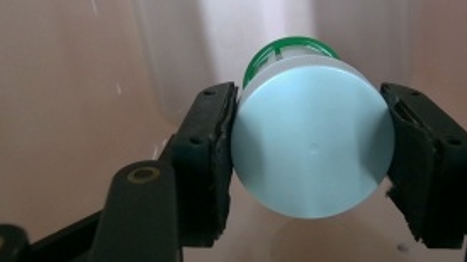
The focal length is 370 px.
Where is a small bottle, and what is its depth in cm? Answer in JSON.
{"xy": [309, 157], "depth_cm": 8.3}
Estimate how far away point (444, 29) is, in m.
0.20
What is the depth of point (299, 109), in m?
0.08
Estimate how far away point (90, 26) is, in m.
0.19
